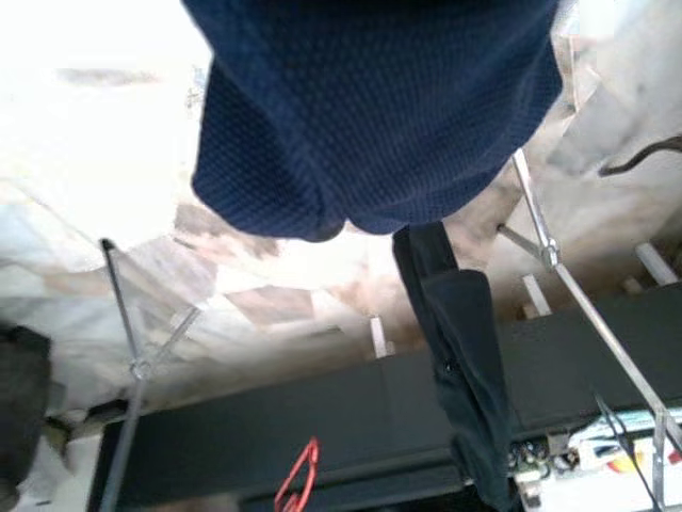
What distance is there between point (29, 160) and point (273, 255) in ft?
2.122

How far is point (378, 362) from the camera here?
4.831 feet

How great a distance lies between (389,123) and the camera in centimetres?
7.3

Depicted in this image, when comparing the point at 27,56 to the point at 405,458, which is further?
the point at 405,458

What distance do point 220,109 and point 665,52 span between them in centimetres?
122.3

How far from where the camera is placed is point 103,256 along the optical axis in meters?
1.208

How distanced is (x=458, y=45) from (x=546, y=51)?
53 millimetres

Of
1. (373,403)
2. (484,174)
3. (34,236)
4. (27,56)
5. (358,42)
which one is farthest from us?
(373,403)

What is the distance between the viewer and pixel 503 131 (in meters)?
0.093

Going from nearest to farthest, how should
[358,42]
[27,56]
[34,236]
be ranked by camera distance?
[358,42] < [27,56] < [34,236]

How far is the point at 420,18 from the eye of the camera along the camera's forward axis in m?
0.063

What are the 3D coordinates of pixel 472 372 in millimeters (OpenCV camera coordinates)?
(217, 180, 693)

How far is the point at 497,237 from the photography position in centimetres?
140.0

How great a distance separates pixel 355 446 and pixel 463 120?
54.53 inches

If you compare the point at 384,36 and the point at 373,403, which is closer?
the point at 384,36

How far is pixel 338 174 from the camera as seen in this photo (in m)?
0.076

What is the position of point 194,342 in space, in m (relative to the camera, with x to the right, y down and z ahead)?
(-0.579, 0.316, 1.671)

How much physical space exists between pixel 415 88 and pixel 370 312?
5.343ft

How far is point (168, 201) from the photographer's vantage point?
1.080 m

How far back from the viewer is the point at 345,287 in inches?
59.49

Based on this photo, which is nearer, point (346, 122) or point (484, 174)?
point (346, 122)

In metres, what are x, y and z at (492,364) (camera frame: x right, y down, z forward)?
(0.251, 0.167, 0.694)

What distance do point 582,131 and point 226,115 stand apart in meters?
1.232
